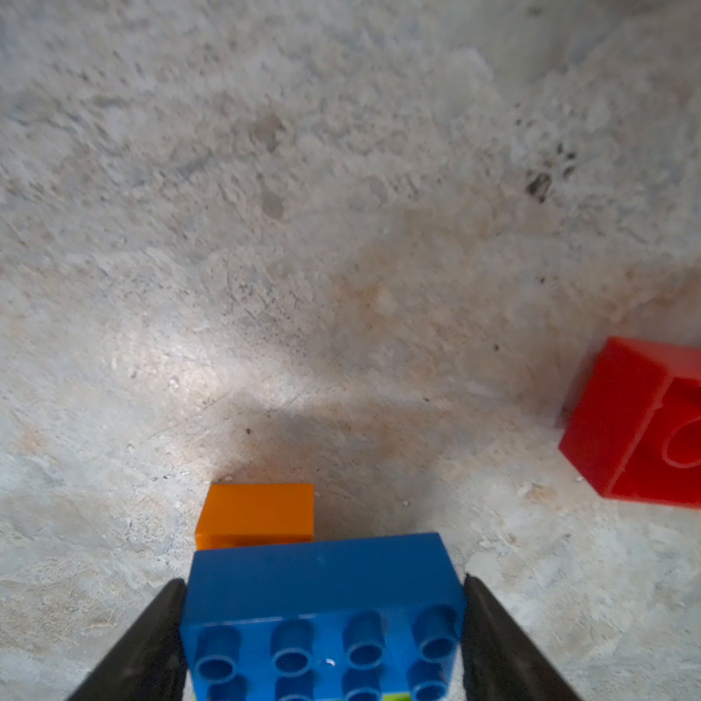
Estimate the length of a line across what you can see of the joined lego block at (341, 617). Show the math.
True size ~ 5.8 cm
Opposite edges: (182, 617), (463, 617)
Apparent size = 463 - 182 = 281 px
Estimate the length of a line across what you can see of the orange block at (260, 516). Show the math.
True size ~ 3.1 cm
Opposite edges: (199, 517), (313, 516)
Apparent size = sqrt((313 - 199)**2 + (517 - 516)**2) = 114 px
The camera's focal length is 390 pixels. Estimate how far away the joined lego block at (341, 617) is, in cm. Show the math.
Distance = focal length * true size / apparent size = 390 * 5.8 / 281 = 8.0 cm
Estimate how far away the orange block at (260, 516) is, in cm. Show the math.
Distance = focal length * true size / apparent size = 390 * 3.1 / 114 = 10.6 cm
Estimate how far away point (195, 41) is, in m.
0.081
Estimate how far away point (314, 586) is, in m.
0.084
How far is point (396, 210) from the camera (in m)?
0.092
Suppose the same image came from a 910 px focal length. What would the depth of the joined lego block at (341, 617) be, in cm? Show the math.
Distance = focal length * true size / apparent size = 910 * 5.8 / 281 = 18.8 cm
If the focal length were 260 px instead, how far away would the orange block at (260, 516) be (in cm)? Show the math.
Distance = focal length * true size / apparent size = 260 * 3.1 / 114 = 7.1 cm
